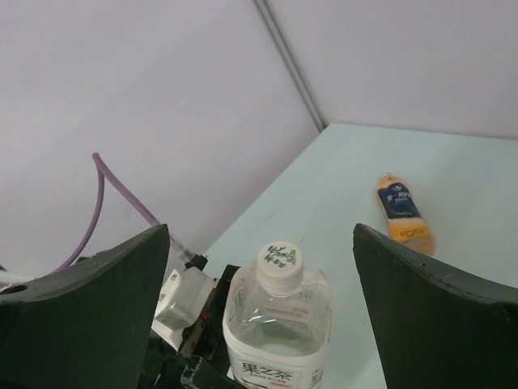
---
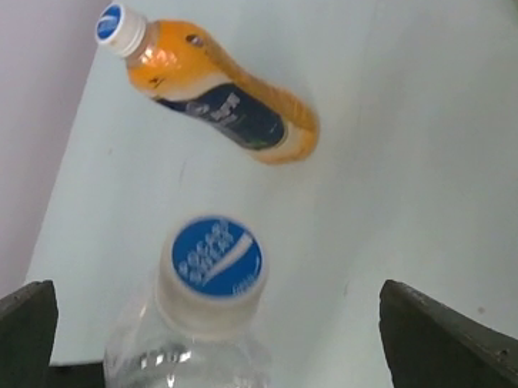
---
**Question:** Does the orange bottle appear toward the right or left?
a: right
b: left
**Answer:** b

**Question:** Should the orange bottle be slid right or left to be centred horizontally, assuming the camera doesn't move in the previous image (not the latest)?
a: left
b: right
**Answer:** a

